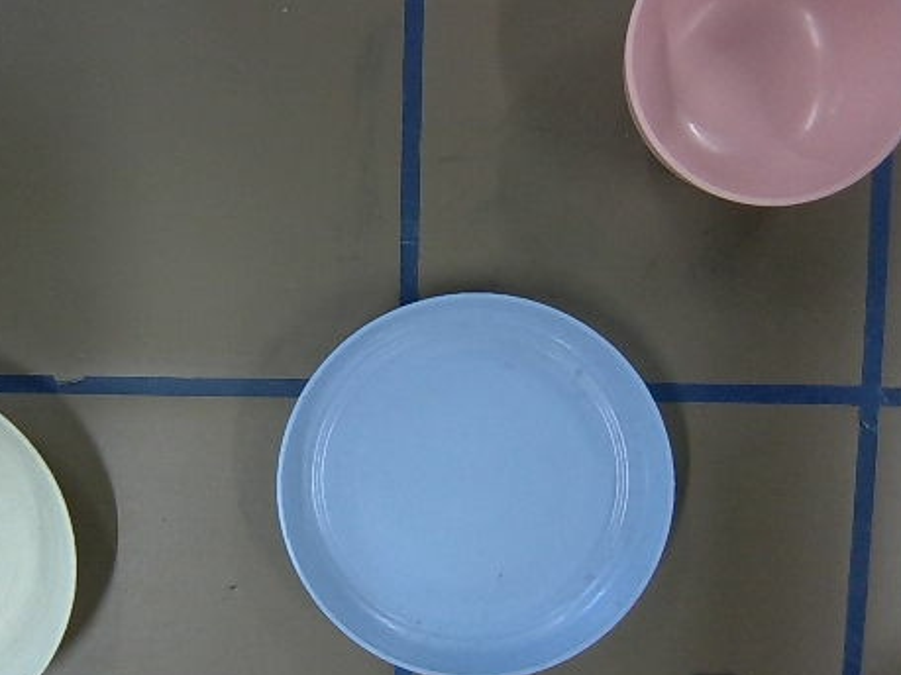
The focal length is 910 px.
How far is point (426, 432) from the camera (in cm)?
48.5
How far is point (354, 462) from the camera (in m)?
0.485
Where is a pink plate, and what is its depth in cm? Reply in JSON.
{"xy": [778, 48], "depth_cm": 45.5}
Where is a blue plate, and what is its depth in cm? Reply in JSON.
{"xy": [477, 481], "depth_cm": 48.7}
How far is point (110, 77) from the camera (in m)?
0.483
